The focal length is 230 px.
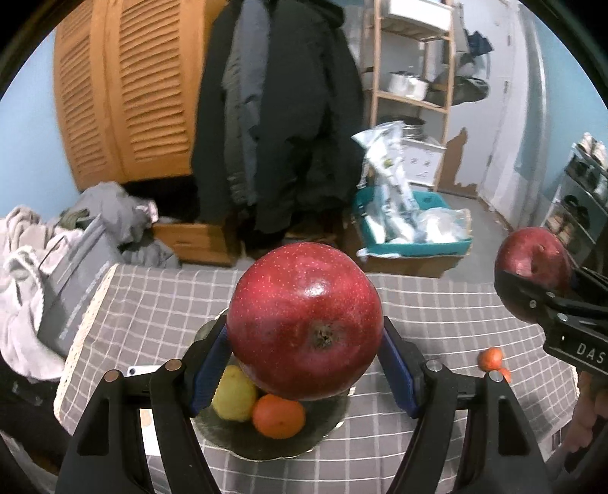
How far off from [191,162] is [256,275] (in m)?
0.63

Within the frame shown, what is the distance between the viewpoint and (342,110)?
510 mm

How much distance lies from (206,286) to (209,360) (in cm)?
37.7

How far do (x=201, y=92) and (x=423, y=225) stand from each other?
0.72 m

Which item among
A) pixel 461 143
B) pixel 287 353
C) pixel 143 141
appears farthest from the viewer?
pixel 461 143

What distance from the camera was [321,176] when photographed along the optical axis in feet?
2.13

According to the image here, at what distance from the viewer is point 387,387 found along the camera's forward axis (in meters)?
0.28

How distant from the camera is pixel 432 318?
38.5cm

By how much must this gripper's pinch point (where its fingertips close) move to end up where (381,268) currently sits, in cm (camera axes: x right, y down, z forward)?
(21.9, -0.2, 48.8)

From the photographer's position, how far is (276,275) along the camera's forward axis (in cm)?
8.1

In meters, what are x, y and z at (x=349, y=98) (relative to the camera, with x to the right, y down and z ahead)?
(0.123, -0.414, 0.505)

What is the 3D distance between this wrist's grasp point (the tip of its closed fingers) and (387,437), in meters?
0.25

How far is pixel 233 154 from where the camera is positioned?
1.755ft

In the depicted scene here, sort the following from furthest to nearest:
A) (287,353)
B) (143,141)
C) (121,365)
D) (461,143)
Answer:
1. (461,143)
2. (143,141)
3. (121,365)
4. (287,353)

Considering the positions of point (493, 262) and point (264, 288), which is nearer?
point (264, 288)

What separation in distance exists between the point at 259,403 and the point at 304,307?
241mm

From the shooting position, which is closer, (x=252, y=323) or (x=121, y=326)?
(x=252, y=323)

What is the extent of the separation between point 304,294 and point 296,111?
1.680 ft

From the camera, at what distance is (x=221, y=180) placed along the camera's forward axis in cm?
58.8

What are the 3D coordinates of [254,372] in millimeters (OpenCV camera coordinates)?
(-18, 44, 79)

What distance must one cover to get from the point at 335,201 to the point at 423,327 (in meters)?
0.44

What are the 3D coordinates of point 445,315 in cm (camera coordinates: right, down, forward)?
(28.4, 11.8, 39.0)

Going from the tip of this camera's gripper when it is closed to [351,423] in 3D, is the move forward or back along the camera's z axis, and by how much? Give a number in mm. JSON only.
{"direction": "forward", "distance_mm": 124}

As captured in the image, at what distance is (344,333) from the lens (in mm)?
77

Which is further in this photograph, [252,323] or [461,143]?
[461,143]

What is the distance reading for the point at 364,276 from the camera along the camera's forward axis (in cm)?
9.3

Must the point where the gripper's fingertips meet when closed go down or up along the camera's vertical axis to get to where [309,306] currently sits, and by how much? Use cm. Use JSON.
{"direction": "up", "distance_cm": 1.8}
